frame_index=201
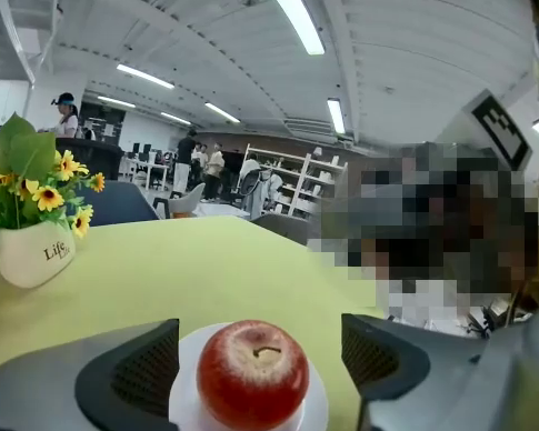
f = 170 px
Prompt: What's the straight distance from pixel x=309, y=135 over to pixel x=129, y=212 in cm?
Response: 474.7 centimetres

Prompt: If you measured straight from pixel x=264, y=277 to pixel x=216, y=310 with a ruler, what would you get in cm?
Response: Approximately 14.0 centimetres.

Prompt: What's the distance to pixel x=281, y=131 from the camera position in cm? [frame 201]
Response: About 482.1 centimetres from the camera.

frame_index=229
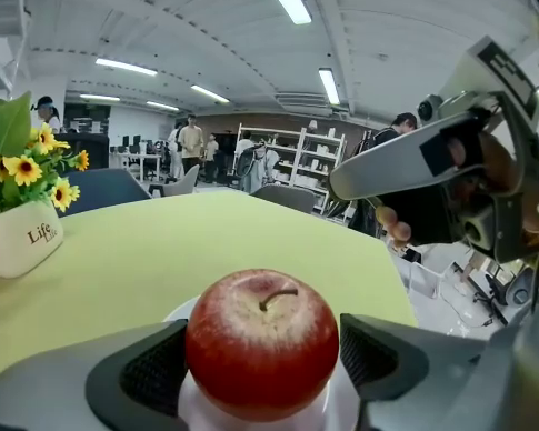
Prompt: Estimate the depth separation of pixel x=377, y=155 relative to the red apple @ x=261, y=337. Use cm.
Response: Depth difference is 4.2 centimetres.

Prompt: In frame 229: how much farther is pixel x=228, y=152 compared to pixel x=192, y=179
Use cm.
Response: Roughly 336.7 centimetres farther from the camera.

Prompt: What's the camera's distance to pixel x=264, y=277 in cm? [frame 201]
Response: It's 31.6 centimetres away.

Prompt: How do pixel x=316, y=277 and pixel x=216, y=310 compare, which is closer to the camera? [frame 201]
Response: Pixel x=216, y=310 is closer to the camera.

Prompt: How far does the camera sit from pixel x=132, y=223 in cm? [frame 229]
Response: The camera is 24.1 centimetres from pixel x=132, y=223.

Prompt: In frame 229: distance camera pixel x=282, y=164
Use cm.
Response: 453.8 centimetres from the camera.

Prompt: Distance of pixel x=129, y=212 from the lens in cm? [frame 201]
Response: I'd estimate 53.1 centimetres.

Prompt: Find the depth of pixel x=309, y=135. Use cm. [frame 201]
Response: Approximately 441.4 centimetres.

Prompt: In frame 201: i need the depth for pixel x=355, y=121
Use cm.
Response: About 306.3 centimetres.

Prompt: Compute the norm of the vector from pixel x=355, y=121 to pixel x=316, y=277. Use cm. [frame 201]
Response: It's about 375.7 centimetres.

